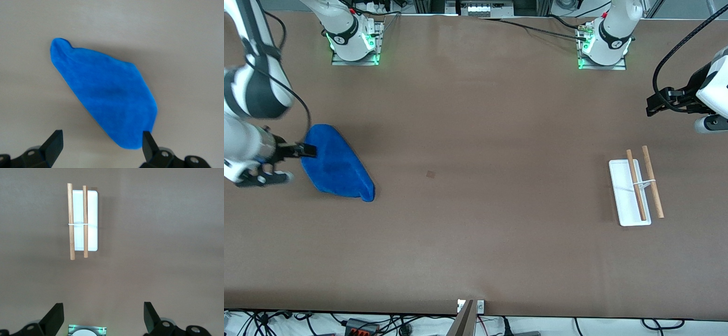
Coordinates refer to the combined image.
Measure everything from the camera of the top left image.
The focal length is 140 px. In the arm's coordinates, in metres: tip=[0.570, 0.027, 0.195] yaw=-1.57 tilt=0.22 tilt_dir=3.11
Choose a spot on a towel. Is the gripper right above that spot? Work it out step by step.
Towel: pixel (105, 94)
Where the gripper would land: (108, 83)
Gap right in the picture ≈ -0.009 m
Gap up in the picture ≈ -0.033 m
Picture right, in the arm's axes = (cos(yaw), sin(yaw)) = (cos(-1.57), sin(-1.57)) = (0.001, -1.000)
Picture up, in the arm's axes = (-sin(yaw), cos(yaw)) = (1.000, 0.001)
Move = gap right * picture right + gap up * picture up = -0.009 * (0.001, -1.000) + (-0.033) * (1.000, 0.001) = (-0.033, 0.009) m
Target = tip + move = (0.570, 0.027) + (-0.033, 0.009) = (0.537, 0.036) m
Distance to move = sqrt((-0.033)^2 + 0.009^2) = 0.034 m
Lined up (within 0.02 m)? 0.034 >= 0.02, so no
